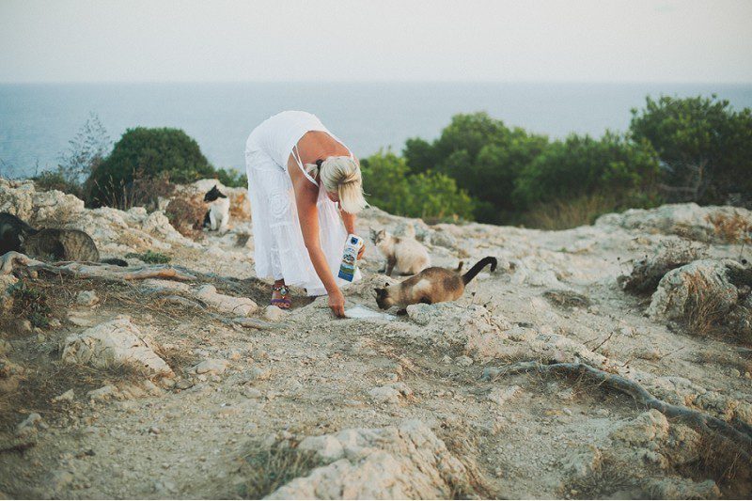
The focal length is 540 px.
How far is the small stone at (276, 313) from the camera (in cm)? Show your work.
Edge pixels: (263, 313), (286, 313)
Real span: about 20.3 cm
Span in pixels = 286 - 263 = 23 px
Distance from the camera = focal length * real span / span in pixels = 540 * 20.3 / 23 = 476.6 cm
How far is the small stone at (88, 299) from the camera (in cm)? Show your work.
Edge pixels: (75, 298), (98, 298)
Real span: about 17.4 cm
Span in pixels = 98 - 75 = 23 px
Distance from the camera = focal length * real span / span in pixels = 540 * 17.4 / 23 = 408.5 cm
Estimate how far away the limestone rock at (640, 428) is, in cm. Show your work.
Edge pixels: (616, 441), (665, 416)
Real span: about 32.5 cm
Span in pixels = sqrt((665 - 616)^2 + (441 - 416)^2) = 55 px
Distance from the camera = focal length * real span / span in pixels = 540 * 32.5 / 55 = 319.1 cm
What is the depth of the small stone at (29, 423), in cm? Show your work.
Edge pixels: (15, 433), (42, 417)
Real span: about 15.6 cm
Span in pixels = sqrt((42 - 15)^2 + (433 - 417)^2) = 31 px
Distance from the camera = focal length * real span / span in pixels = 540 * 15.6 / 31 = 271.7 cm
